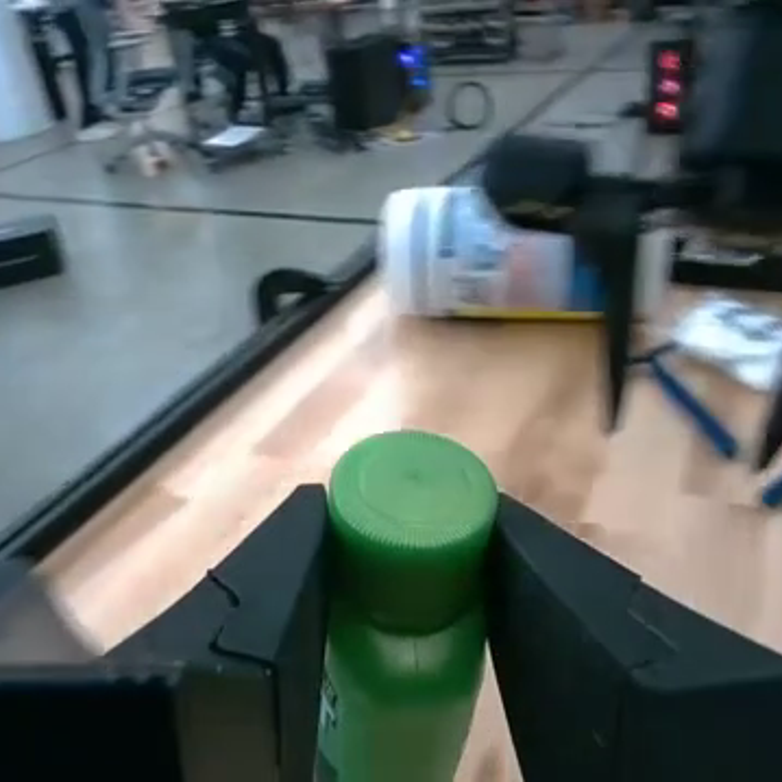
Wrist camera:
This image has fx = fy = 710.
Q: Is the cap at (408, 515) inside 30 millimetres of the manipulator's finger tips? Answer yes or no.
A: yes
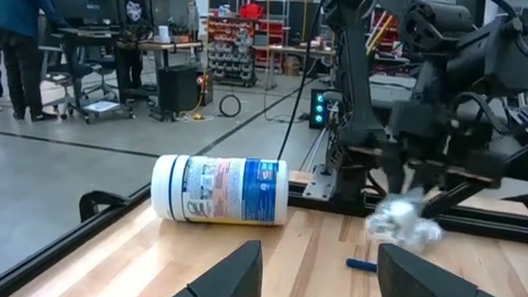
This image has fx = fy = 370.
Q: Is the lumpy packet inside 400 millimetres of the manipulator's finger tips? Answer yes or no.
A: yes
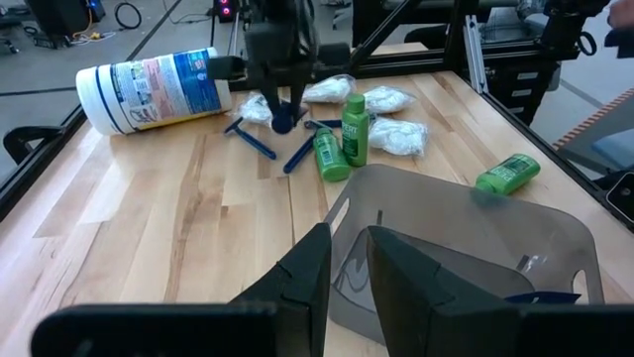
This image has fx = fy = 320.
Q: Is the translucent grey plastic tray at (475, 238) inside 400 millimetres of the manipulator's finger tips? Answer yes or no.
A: yes
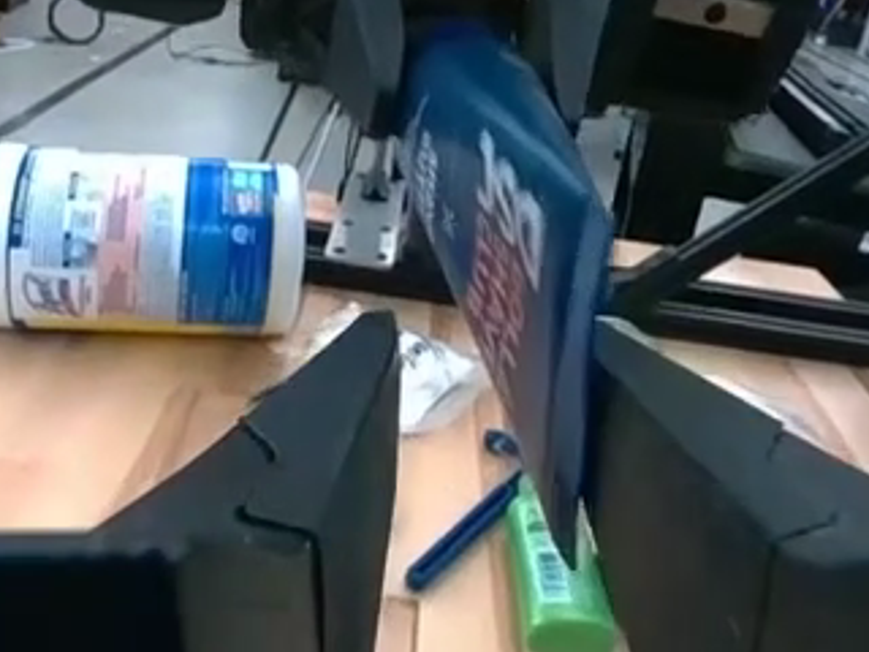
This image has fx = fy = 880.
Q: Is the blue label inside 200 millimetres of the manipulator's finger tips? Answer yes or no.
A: no
